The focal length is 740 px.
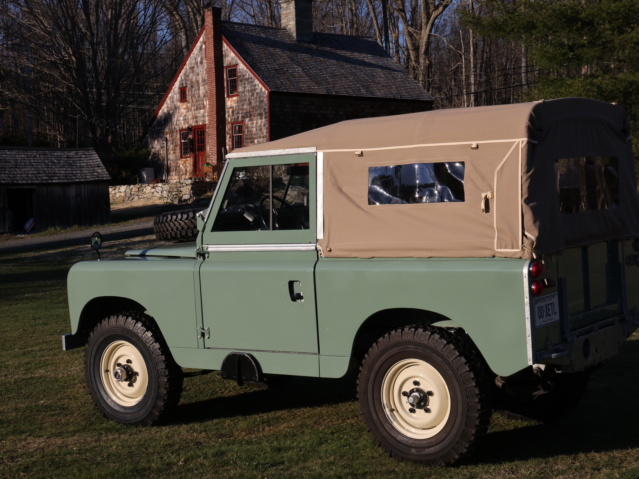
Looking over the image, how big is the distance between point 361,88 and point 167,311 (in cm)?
3116

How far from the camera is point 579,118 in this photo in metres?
5.46

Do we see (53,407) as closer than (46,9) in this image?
Yes

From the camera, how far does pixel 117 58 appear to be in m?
44.5

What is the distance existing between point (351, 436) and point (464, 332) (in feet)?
4.52

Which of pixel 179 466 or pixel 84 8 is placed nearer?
pixel 179 466

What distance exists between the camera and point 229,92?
1429 inches

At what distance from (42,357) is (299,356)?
5049 mm

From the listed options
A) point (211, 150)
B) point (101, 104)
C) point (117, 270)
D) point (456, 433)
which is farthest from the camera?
point (101, 104)

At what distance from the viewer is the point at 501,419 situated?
622 cm

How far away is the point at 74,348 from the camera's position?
6674 mm

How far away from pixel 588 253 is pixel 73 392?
16.8ft

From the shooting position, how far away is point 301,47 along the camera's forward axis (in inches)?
1451

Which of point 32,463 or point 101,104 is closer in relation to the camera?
point 32,463

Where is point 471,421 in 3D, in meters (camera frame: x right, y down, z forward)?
(0.97, 1.17, 4.76)

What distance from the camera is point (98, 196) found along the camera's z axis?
1378 inches

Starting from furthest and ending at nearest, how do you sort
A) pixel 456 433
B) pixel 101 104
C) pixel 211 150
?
pixel 101 104 → pixel 211 150 → pixel 456 433

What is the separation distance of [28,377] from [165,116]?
34.3 meters

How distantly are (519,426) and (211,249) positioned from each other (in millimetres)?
2887

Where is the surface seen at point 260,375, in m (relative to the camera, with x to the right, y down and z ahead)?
(-0.45, 1.05, 5.71)

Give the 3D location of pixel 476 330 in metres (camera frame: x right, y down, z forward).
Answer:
(1.00, 0.58, 4.75)

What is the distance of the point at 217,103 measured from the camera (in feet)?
120

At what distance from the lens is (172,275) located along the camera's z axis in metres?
6.02
